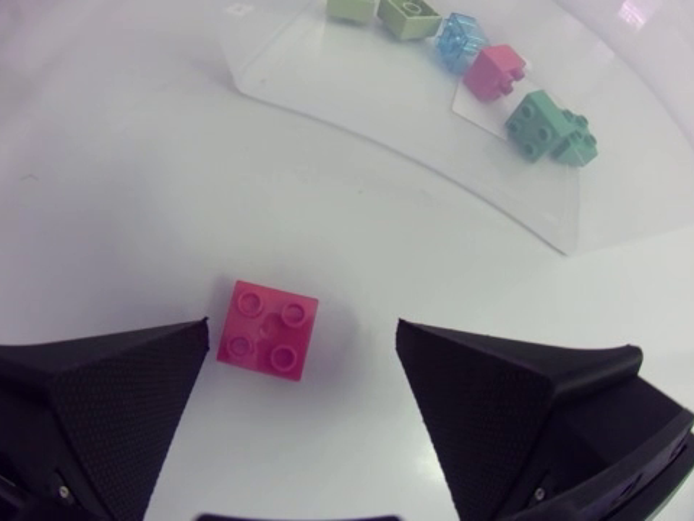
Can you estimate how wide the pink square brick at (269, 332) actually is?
approx. 3.2 centimetres
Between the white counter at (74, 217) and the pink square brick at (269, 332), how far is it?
approx. 12.3 centimetres
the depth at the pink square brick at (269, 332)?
approx. 11.5 centimetres
